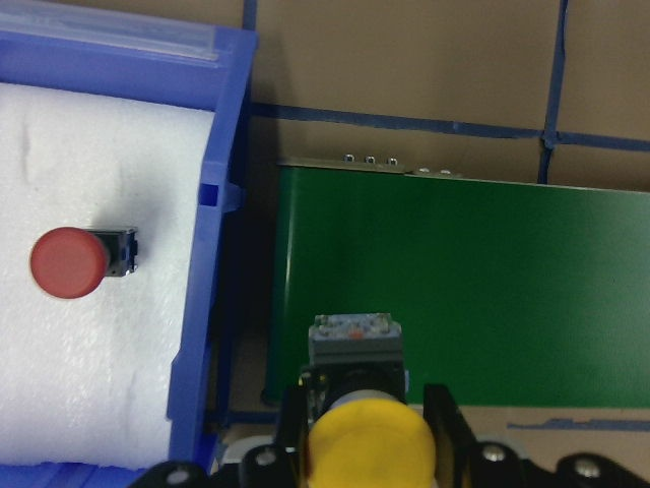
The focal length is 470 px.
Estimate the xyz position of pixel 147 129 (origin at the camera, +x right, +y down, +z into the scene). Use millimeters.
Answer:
(-122, -78, 318)

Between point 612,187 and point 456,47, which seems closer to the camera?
point 456,47

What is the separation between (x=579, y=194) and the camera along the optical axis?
0.311 metres

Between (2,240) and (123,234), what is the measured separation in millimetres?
91

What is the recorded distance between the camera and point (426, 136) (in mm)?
368

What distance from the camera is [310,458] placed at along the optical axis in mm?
128

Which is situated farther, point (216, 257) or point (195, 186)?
point (195, 186)

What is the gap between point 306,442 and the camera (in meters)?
0.135

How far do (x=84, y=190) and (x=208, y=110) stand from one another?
0.099 meters

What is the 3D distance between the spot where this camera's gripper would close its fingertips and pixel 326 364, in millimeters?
21

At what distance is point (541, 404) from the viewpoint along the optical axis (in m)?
0.319

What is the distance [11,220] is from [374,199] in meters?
0.242

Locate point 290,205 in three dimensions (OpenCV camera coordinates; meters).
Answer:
(-0.023, -0.025, 0.294)

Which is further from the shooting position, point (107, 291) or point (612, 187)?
point (612, 187)

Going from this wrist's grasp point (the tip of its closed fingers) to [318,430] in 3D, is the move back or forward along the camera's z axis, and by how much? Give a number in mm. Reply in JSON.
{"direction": "back", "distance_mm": 31}

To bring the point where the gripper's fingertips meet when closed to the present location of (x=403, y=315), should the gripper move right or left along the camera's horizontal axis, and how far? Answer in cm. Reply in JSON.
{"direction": "right", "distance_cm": 3.7}

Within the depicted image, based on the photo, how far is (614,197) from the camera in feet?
1.030

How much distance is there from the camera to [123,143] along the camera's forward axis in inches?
12.50

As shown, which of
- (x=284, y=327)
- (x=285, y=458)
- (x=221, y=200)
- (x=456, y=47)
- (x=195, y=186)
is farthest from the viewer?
(x=456, y=47)

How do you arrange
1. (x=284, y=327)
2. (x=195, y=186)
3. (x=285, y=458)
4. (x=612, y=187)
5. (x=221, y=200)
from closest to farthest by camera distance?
(x=285, y=458), (x=221, y=200), (x=284, y=327), (x=195, y=186), (x=612, y=187)

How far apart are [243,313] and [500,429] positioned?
237 millimetres

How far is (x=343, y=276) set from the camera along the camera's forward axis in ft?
0.983

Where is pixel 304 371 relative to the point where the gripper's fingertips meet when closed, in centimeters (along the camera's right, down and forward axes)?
(-2.1, -1.3, 0.6)

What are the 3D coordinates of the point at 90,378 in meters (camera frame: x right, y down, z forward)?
(-0.165, 0.092, 0.327)

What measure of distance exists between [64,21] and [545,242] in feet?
1.085

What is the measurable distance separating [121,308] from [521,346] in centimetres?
27.3

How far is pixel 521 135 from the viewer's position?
37.6cm
